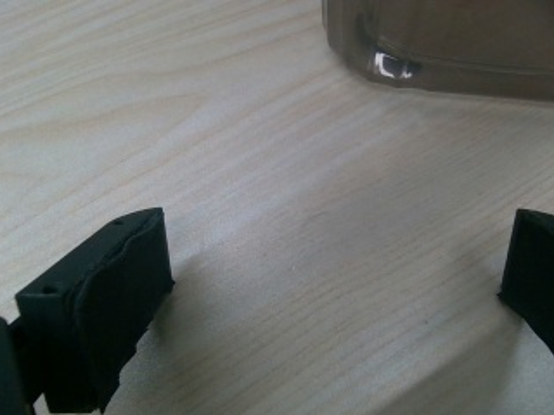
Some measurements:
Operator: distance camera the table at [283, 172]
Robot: Approximately 11.9 centimeters.
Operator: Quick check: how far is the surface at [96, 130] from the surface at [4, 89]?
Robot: Approximately 4.2 centimeters.
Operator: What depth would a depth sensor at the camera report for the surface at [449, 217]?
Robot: Approximately 10.9 centimeters.
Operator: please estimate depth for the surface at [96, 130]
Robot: Approximately 13.1 centimeters.
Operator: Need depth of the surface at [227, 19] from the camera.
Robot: Approximately 15.1 centimeters.
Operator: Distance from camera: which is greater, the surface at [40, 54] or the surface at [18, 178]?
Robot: The surface at [40, 54].
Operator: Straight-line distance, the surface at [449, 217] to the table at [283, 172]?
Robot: Approximately 5.2 centimeters.
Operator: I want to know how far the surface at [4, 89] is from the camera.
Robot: Approximately 14.2 centimeters.
